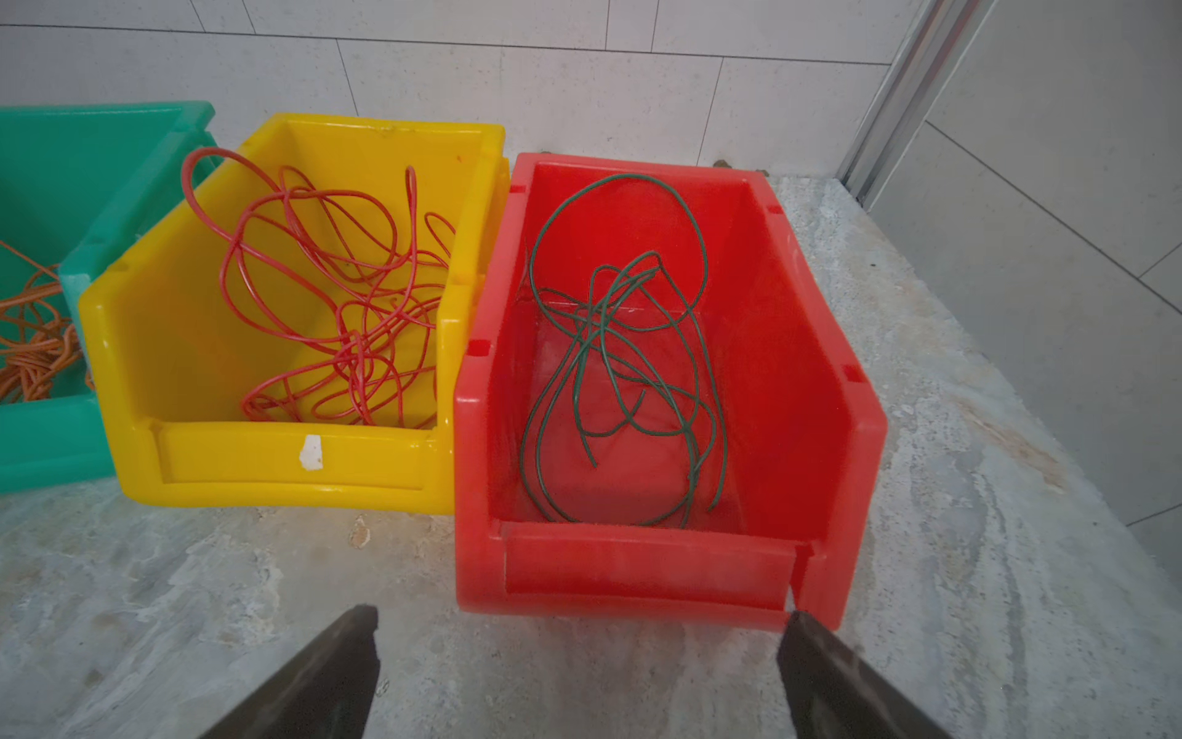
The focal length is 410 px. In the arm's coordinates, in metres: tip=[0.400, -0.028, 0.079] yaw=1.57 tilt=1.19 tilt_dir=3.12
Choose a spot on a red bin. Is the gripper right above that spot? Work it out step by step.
Red bin: at (765, 552)
Going straight down, the gripper lands at: (567, 683)
Offset right in the picture ≈ 0.061 m
Offset up in the picture ≈ 0.026 m
Picture right, in the arm's axes = (cos(yaw), sin(yaw)) = (cos(1.57), sin(1.57)) = (0.001, 1.000)
Picture up, in the arm's axes = (-sin(yaw), cos(yaw)) = (-1.000, 0.001)
Move = offset right × picture right + offset up × picture up = 0.061 × (0.001, 1.000) + 0.026 × (-1.000, 0.001) = (-0.026, 0.061) m
New position = tip + move = (0.400, -0.028) + (-0.026, 0.061) = (0.374, 0.033) m
Distance to move = √((-0.026)² + 0.061²) = 0.066 m
Lined up (within 0.02 m)? 0.066 ≥ 0.02, so no
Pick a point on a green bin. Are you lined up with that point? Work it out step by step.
Green bin: at (88, 162)
Going straight down, the gripper lands at: (567, 683)
Offset right in the picture ≈ -0.260 m
Offset up in the picture ≈ 0.205 m
Picture right, in the arm's axes = (cos(yaw), sin(yaw)) = (cos(1.57), sin(1.57)) = (0.001, 1.000)
Picture up, in the arm's axes = (-sin(yaw), cos(yaw)) = (-1.000, 0.001)
Move = offset right × picture right + offset up × picture up = -0.260 × (0.001, 1.000) + 0.205 × (-1.000, 0.001) = (-0.205, -0.260) m
New position = tip + move = (0.400, -0.028) + (-0.205, -0.260) = (0.195, -0.288) m
Distance to move = √((-0.205)² + (-0.260)²) = 0.331 m
Lined up (within 0.02 m)? 0.331 ≥ 0.02, so no
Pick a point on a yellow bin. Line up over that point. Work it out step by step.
Yellow bin: at (178, 360)
Going straight down, the gripper lands at: (567, 683)
Offset right in the picture ≈ -0.150 m
Offset up in the picture ≈ 0.086 m
Picture right, in the arm's axes = (cos(yaw), sin(yaw)) = (cos(1.57), sin(1.57)) = (0.001, 1.000)
Picture up, in the arm's axes = (-sin(yaw), cos(yaw)) = (-1.000, 0.001)
Move = offset right × picture right + offset up × picture up = -0.150 × (0.001, 1.000) + 0.086 × (-1.000, 0.001) = (-0.086, -0.150) m
New position = tip + move = (0.400, -0.028) + (-0.086, -0.150) = (0.314, -0.178) m
Distance to move = √((-0.086)² + (-0.150)²) = 0.173 m
Lined up to begin with (within 0.02 m)? 0.173 ≥ 0.02, so no
